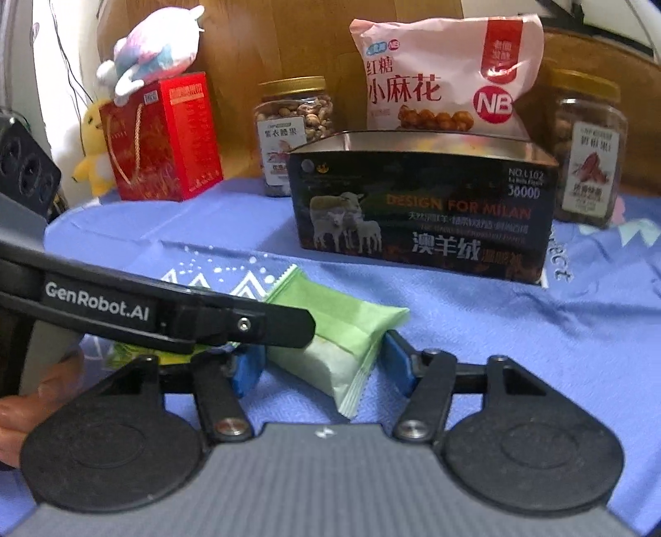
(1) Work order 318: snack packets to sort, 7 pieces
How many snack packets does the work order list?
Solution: 7 pieces
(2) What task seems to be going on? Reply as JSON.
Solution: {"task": "gripping a small green and white packet"}
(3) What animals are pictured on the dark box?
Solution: The dark box has a picture of pale sheep on its front.
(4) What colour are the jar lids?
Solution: Gold-yellow
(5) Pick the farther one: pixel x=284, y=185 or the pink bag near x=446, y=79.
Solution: Probably pixel x=284, y=185.
